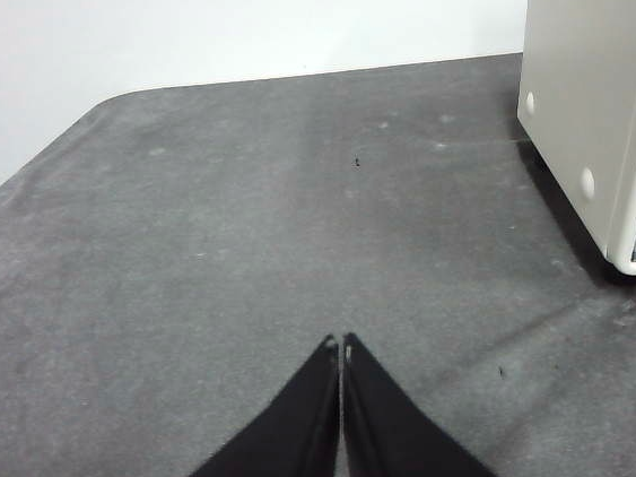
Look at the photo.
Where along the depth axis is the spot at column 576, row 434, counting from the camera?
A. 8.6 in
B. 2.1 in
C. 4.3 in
A. 8.6 in

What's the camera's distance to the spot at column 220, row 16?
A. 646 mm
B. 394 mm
A. 646 mm

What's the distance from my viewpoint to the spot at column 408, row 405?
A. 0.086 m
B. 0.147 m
A. 0.086 m

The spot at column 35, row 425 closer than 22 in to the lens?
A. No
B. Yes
B. Yes

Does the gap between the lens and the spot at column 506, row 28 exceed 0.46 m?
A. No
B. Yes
B. Yes

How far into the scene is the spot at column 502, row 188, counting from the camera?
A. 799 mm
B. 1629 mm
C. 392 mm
C. 392 mm

